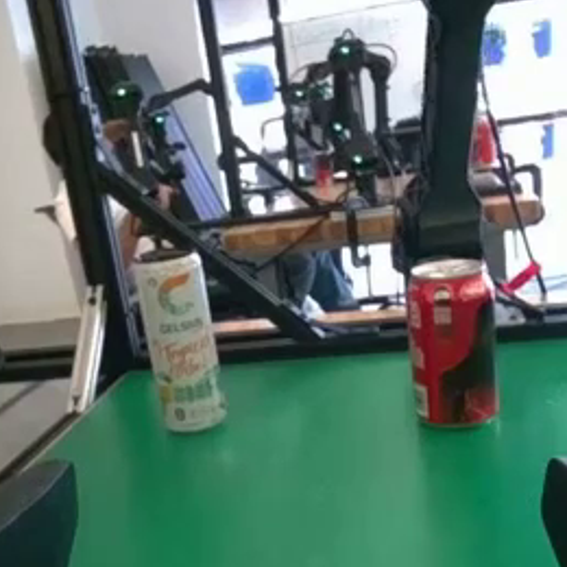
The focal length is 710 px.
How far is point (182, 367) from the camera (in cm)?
61.9
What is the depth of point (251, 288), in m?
0.784
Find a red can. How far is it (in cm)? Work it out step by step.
Location: (450, 284)
Edges: (449, 260), (456, 425)
Size in pixels = √((456 - 449)² + (425 - 260)²) = 165 px
Actual size ≈ 13.0 cm
Depth = focal length × actual size / size in pixels = 710 × 13.0 / 165 = 55.9 cm
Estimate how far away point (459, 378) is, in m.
0.547
